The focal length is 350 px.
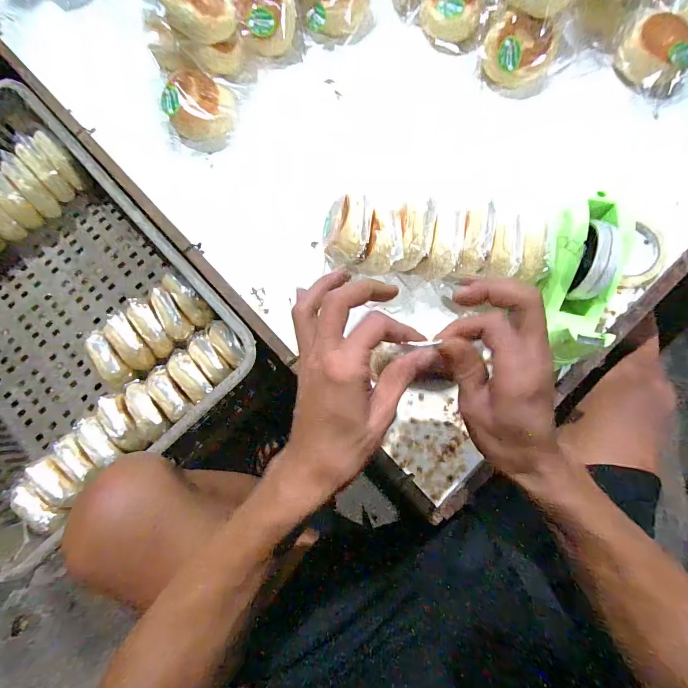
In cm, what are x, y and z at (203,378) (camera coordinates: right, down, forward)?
(-20.1, 4.9, 49.4)

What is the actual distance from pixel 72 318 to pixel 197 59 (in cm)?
46.5

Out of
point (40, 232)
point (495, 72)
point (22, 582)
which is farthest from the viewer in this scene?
point (40, 232)

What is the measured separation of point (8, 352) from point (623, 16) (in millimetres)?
1105

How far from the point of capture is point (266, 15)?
47.3 centimetres

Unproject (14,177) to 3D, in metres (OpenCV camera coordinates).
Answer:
(-0.538, -0.273, 0.566)

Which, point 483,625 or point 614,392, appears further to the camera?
point 614,392

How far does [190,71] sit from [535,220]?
0.481 metres

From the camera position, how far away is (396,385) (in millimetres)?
231

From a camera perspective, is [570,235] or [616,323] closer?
[570,235]

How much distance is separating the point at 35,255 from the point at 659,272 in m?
0.986

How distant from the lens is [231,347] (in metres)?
0.503

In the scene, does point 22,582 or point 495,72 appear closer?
point 22,582

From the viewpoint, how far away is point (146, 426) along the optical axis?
1.580ft

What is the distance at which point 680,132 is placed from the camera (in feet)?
1.663

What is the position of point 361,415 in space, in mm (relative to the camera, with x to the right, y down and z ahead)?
(11, 44, 216)

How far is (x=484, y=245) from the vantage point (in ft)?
1.277

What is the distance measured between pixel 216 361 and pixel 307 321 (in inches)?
12.05

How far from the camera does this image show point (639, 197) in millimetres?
492

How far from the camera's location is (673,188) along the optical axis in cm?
49.4

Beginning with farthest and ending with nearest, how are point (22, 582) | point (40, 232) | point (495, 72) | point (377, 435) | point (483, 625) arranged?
point (40, 232), point (495, 72), point (22, 582), point (483, 625), point (377, 435)

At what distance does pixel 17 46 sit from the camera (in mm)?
521

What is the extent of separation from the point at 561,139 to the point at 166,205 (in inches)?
22.98
